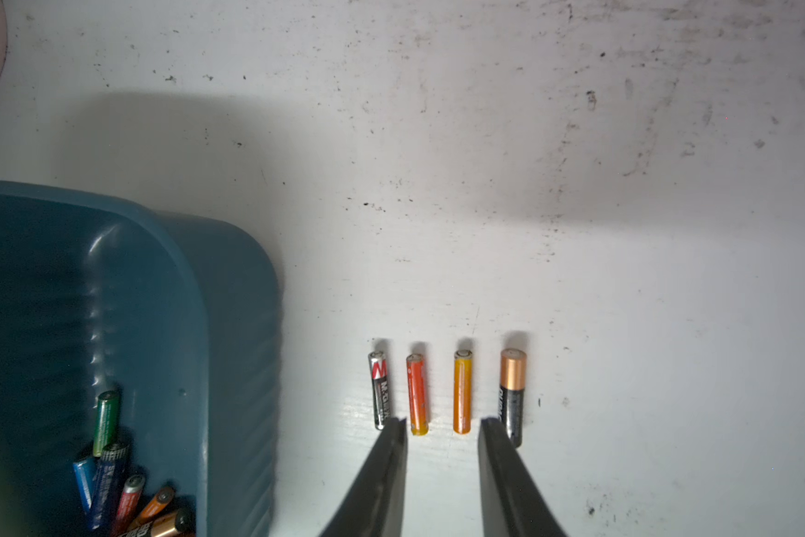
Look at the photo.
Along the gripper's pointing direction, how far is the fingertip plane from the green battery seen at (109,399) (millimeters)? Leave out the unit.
84
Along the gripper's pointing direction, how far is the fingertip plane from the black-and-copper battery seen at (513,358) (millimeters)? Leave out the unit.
63
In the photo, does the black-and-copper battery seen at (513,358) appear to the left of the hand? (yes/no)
no
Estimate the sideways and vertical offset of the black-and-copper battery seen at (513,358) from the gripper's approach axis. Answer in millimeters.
right by 41; down by 29
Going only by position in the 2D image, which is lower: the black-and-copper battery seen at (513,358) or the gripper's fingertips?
the gripper's fingertips
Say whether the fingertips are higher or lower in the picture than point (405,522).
higher
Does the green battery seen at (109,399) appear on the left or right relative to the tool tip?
left
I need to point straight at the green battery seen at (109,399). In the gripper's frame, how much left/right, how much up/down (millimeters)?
left by 221; down by 85
